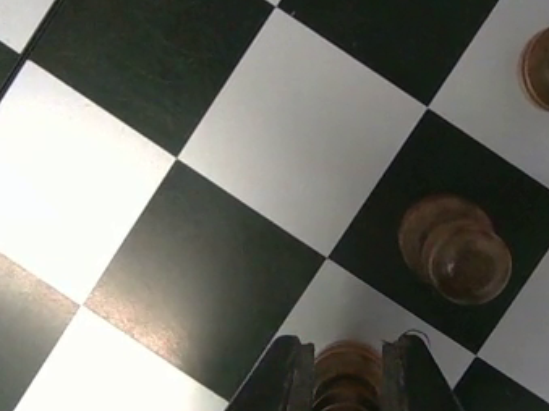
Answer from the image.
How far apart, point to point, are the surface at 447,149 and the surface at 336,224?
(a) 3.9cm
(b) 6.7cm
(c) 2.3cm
c
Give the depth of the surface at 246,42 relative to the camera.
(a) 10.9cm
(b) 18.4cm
a
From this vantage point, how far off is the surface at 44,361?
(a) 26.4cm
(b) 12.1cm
b
